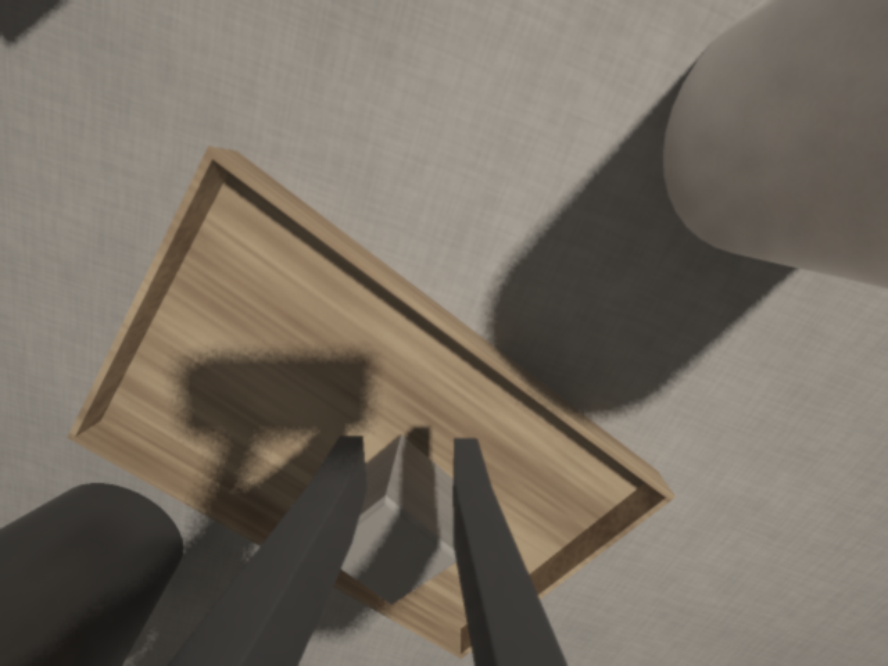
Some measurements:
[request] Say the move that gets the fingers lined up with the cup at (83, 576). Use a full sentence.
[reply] In the plane at right angles to the fingers, the tool must move to align with the cup at (83, 576) by 4.4 inches to the left and 2.0 inches down.
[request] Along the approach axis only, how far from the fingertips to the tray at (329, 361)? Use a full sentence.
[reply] For the fingertips to be even with the tray, the arm must advance 1.4 inches.
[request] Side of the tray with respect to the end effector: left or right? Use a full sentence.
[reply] Aligning the TCP with the tray requires a shift to the left.
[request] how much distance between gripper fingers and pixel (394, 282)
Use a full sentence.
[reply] The distance from the fingertips to pixel (394, 282) is 2.1 inches.
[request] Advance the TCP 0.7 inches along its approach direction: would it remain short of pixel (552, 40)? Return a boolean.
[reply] true
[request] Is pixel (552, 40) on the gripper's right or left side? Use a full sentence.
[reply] To bring the tool in line with pixel (552, 40), nudge it right.
